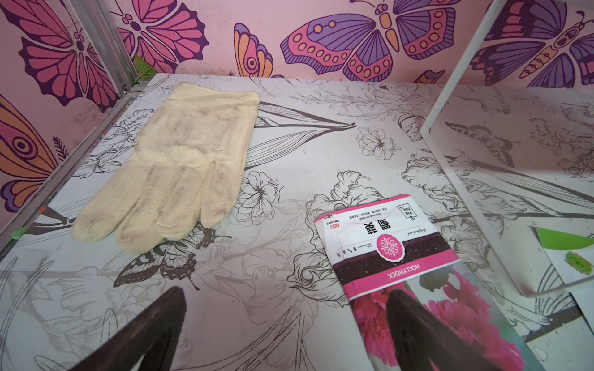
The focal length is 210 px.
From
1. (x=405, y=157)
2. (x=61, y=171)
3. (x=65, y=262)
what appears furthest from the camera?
(x=61, y=171)

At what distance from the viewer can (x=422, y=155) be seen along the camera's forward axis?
0.27 meters

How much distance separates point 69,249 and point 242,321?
16.0cm

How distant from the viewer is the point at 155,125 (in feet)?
0.86

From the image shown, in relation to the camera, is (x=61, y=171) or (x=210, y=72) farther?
(x=210, y=72)

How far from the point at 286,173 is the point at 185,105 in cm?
18.0

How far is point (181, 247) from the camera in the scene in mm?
182

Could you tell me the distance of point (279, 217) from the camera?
0.20 meters

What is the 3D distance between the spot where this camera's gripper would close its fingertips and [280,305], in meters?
0.07

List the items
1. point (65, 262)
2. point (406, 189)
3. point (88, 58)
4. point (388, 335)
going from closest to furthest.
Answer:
point (388, 335), point (65, 262), point (406, 189), point (88, 58)

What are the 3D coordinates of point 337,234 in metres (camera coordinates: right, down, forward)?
(0.047, 0.045, 0.193)

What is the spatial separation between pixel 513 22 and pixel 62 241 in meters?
0.68

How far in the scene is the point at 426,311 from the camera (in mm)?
76

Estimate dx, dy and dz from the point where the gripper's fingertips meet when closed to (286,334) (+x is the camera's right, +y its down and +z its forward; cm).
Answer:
(-0.1, 5.0, 5.2)

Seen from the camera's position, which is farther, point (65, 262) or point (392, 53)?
point (392, 53)

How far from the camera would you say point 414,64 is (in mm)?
394

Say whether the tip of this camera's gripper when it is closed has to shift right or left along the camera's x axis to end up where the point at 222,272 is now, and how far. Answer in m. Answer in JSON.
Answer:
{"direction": "left", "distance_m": 0.053}

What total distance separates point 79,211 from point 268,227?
7.17 inches

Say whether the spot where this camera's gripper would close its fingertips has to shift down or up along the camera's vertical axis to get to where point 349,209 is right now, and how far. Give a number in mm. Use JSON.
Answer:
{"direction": "up", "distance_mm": 25}

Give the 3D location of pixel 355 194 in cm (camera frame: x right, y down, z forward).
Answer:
(7.3, 1.3, 22.5)

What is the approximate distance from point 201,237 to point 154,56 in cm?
36.8

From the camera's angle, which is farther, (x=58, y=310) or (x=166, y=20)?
(x=166, y=20)

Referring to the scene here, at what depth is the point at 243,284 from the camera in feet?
0.54

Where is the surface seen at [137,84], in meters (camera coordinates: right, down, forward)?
(-0.280, -0.172, 0.389)

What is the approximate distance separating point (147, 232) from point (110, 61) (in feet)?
1.17

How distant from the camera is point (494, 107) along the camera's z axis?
0.35 meters

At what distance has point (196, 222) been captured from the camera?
7.57 inches
